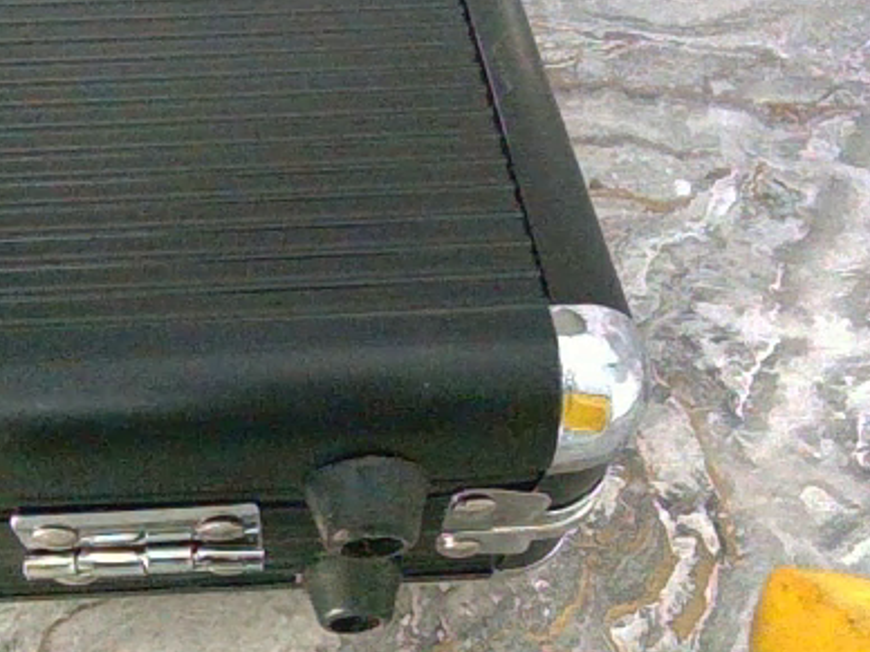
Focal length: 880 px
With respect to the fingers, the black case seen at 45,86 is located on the left.
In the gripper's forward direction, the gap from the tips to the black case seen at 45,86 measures 59mm.
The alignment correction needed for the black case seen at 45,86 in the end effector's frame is 40mm to the left and 44mm up.
